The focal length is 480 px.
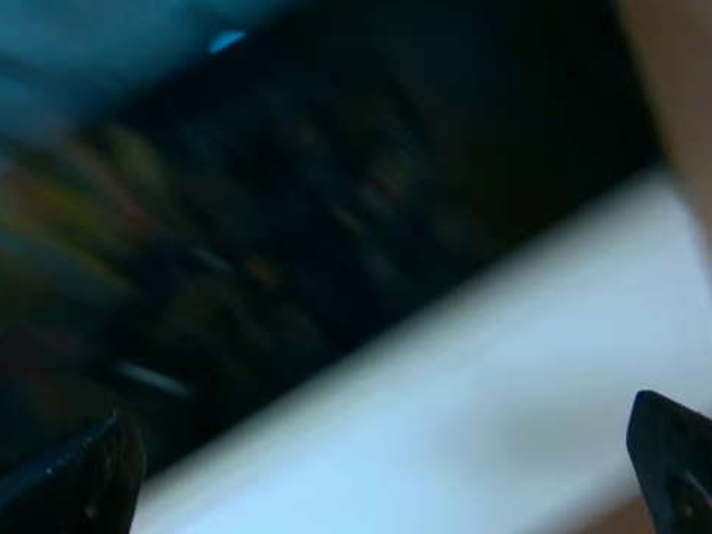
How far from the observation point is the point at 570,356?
63.2cm

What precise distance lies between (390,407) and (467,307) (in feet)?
0.52

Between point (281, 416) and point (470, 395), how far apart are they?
0.800 ft

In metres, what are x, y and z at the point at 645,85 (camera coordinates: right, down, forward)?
(0.344, -0.216, 0.554)

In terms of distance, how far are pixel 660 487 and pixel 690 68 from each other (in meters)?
0.56

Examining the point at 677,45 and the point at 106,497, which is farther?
the point at 677,45

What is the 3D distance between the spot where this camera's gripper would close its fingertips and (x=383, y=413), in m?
0.53

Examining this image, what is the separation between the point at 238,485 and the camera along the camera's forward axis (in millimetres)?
593

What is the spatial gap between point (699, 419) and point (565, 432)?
667 mm

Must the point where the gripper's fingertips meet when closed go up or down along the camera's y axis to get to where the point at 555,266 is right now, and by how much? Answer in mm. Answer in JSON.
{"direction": "up", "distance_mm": 35}

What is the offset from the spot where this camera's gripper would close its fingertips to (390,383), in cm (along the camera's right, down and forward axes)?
(4.1, 11.0, 50.2)

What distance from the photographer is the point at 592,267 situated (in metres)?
0.61

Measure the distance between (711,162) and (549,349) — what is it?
0.29m

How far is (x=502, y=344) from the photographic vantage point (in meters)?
0.61

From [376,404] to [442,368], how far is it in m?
0.09

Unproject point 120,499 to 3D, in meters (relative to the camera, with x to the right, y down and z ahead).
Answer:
(-0.043, 0.043, 0.089)

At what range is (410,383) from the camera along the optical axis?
23.56 inches

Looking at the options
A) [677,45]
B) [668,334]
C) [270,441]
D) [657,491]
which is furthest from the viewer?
[668,334]

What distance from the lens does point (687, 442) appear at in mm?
74

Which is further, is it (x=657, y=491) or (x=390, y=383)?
(x=390, y=383)

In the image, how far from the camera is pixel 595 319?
62.4 centimetres

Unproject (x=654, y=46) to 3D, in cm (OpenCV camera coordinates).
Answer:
(33.0, -24.3, 51.4)

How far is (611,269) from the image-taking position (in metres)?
0.61

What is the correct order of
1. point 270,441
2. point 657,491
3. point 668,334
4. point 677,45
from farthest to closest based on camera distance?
point 668,334 → point 270,441 → point 677,45 → point 657,491

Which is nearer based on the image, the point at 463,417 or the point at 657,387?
the point at 463,417

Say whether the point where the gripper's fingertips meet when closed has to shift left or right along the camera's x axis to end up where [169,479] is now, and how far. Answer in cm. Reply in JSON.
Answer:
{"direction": "left", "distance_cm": 23.5}

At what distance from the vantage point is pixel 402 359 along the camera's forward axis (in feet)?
1.97
